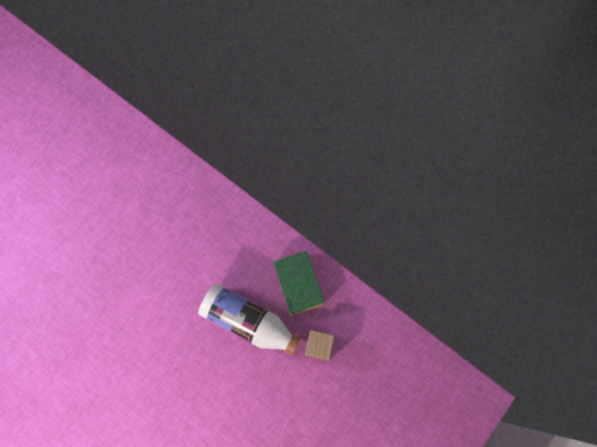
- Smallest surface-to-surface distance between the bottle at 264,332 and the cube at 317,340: 12 mm
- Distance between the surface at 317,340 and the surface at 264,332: 82 mm
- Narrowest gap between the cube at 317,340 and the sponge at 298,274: 33 mm
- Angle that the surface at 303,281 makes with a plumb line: 90 deg
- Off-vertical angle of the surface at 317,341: 90 deg
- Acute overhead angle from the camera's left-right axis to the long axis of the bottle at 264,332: 28 deg
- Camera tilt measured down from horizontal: 75 deg
